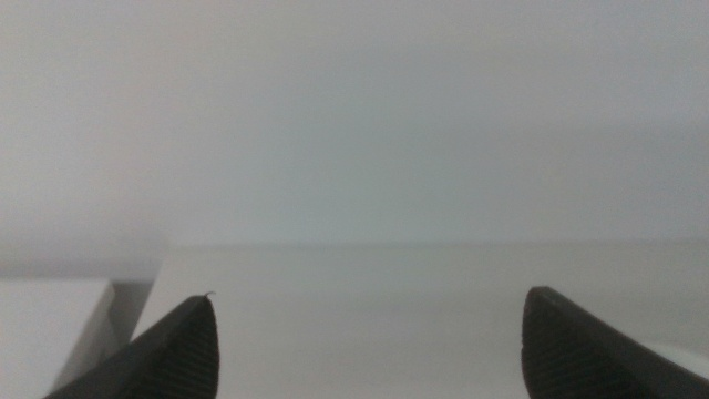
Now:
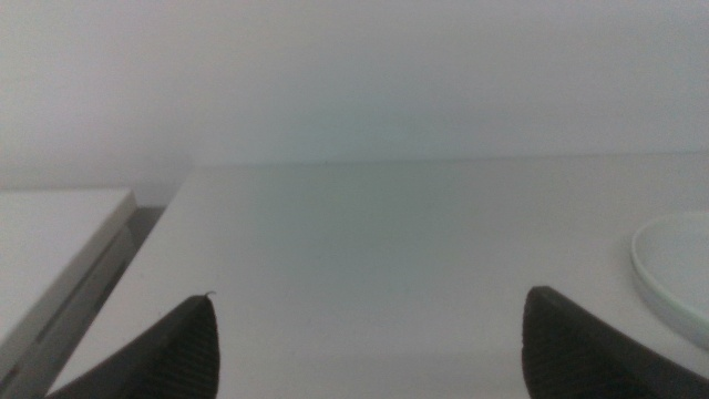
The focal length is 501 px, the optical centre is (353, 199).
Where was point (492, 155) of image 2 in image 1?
[455, 239]
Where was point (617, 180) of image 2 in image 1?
[567, 274]
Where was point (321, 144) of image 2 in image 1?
[295, 229]
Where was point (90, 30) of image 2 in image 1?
[67, 130]
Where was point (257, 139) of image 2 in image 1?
[233, 224]
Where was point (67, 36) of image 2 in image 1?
[43, 134]
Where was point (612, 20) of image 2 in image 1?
[569, 131]
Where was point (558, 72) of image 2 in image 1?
[518, 173]
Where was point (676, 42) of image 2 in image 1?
[628, 149]
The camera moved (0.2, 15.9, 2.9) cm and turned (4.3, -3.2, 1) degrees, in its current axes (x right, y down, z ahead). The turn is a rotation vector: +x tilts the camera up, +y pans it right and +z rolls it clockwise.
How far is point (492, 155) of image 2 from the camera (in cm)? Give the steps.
In image 1: (455, 239)
Lens distortion: small
Corrected for the turn = (455, 239) rotated by (-4.3, 3.2, -1) degrees = (487, 276)
Shift in y = 276 - 155 = 121 px
Pixels from centre = 276 - 199 = 77 px
Depth = (focal length * move down - pixels from centre * move ahead) / shift = (501 * 15.9 - 77 * 2.9) / 121 = (7965.9 - 223.3) / 121 = 7742.6 / 121 = 64.0 cm
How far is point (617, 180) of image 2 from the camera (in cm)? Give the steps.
In image 1: (567, 274)
Lens distortion: small
Corrected for the turn = (567, 274) rotated by (-4.3, 3.2, -1) degrees = (606, 311)
Shift in y = 311 - 180 = 131 px
Pixels from centre = 311 - 199 = 112 px
Depth = (focal length * move down - pixels from centre * move ahead) / shift = (501 * 15.9 - 112 * 2.9) / 131 = (7965.9 - 324.8) / 131 = 7641.1 / 131 = 58.3 cm
